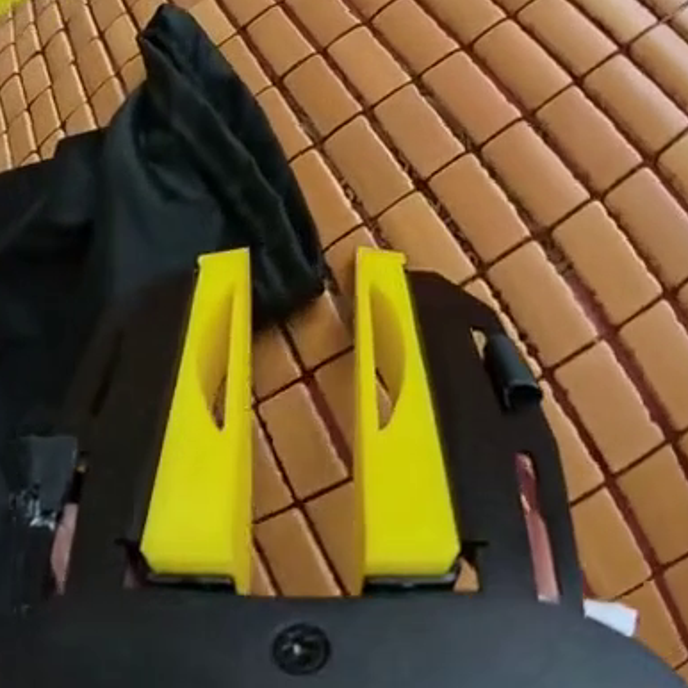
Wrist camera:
Operator: does the spot at (x=637, y=220) sit closer to the lens than the spot at (x=11, y=282) does
Robot: yes
Operator: How far is the spot at (x=2, y=147) from me, looking through this camera? Report lengths in centimeters. Leave out the unit.
Robot: 24.1
Operator: What's the camera's distance to the spot at (x=389, y=526)? Report lengths in centimeters. Leave out the unit.
Robot: 6.7
Operator: please estimate depth for the spot at (x=54, y=334)
Report lengths in centimeters. Leave out the unit.
Robot: 20.5
Operator: Could you check if the spot at (x=523, y=72) is closer to the camera than 9 cm?
Robot: no
Operator: How distant is the spot at (x=41, y=394) from the spot at (x=54, y=334)? Report lengths in centimeters. Leave out the unit.
Robot: 2.9
Operator: How much distance separates the camera from the spot at (x=41, y=394)? Report lengths in centimeters. Leave out the unit.
Robot: 20.7
Operator: Kindly provide the distance between the spot at (x=11, y=282) and the spot at (x=2, y=147). Report lengths in centimeters. Leave out the unit.
Robot: 10.1
